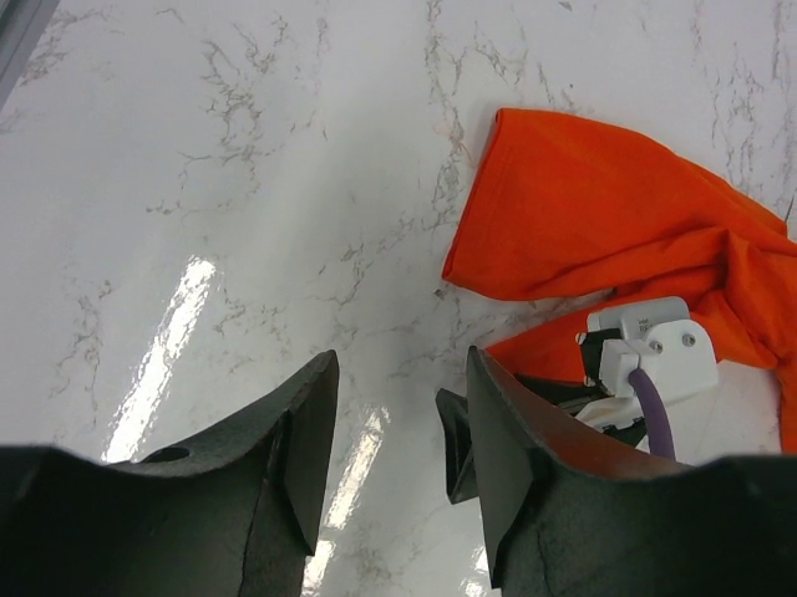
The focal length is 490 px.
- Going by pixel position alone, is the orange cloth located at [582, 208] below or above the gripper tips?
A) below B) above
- B) above
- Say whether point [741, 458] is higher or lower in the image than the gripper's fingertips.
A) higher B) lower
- B) lower
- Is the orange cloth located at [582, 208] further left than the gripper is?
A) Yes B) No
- B) No
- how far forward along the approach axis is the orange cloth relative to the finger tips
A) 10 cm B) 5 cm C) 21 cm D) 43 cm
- C) 21 cm
